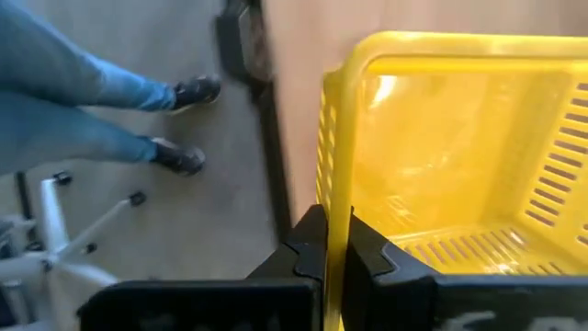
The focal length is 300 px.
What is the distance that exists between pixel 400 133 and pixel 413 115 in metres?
0.01

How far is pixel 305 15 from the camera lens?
0.25m

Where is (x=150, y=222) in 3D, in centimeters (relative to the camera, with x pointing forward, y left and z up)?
(124.1, 62.5, -23.2)

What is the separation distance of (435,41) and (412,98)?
9.3 centimetres

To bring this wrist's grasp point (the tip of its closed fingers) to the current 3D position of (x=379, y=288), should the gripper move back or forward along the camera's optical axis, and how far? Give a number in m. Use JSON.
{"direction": "back", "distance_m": 0.052}

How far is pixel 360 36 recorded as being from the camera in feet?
0.80

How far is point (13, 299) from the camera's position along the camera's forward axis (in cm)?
125.1

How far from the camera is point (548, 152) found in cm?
17.4

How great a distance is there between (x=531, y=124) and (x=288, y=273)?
188mm

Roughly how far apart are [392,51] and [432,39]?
1.0 centimetres

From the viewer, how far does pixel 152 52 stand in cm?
106.9

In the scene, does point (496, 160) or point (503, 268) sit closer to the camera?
point (503, 268)

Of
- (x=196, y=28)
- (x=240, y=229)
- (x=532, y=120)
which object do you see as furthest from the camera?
(x=240, y=229)

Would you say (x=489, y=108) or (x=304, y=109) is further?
(x=304, y=109)

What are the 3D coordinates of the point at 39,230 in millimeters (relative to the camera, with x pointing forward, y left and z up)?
(1387, 1221, -300)

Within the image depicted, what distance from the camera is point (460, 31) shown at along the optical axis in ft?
0.75

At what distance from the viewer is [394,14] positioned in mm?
238

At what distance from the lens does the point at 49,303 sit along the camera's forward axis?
1.35m

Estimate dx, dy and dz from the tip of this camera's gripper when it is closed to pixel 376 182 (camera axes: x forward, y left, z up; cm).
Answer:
(5.8, -3.2, 1.0)

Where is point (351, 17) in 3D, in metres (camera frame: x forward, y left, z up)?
(0.245, -0.043, 0.123)

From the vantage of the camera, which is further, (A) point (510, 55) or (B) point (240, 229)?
(B) point (240, 229)

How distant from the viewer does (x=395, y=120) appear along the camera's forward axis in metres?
0.16

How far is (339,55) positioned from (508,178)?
0.15m

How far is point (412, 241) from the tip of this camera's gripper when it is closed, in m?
0.09

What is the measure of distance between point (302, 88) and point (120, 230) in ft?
4.34

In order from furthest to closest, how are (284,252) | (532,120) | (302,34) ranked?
(302,34)
(532,120)
(284,252)

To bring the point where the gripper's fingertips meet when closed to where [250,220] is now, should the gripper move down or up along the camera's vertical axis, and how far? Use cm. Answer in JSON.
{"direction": "down", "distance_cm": 18.6}
